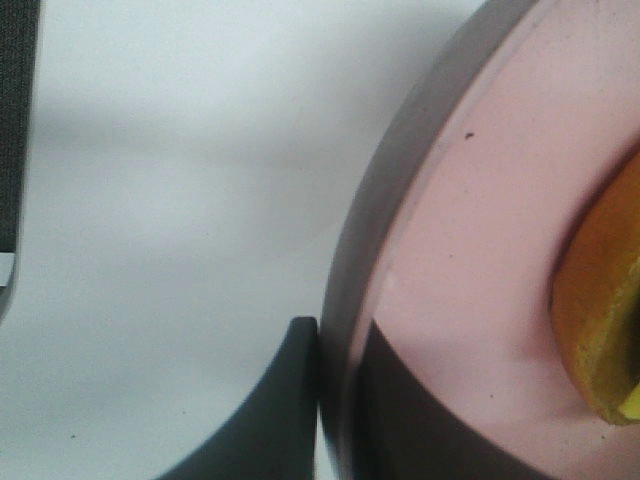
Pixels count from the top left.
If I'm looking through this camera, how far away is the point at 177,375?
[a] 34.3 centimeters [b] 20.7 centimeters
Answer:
b
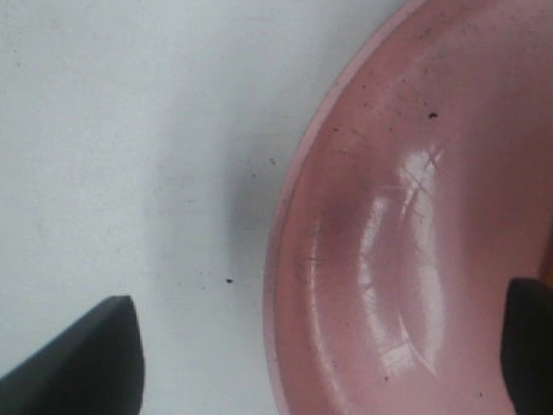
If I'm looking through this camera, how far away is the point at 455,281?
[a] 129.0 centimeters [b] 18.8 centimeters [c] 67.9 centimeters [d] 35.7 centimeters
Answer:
b
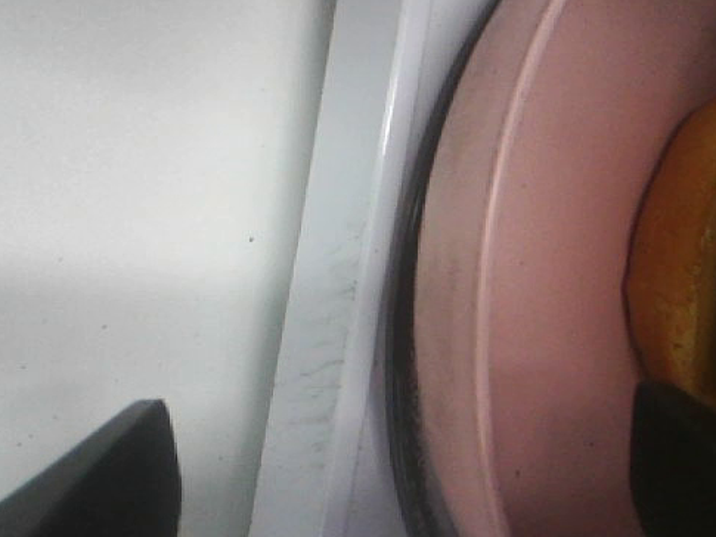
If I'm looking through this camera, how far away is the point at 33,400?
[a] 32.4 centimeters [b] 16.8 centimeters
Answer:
b
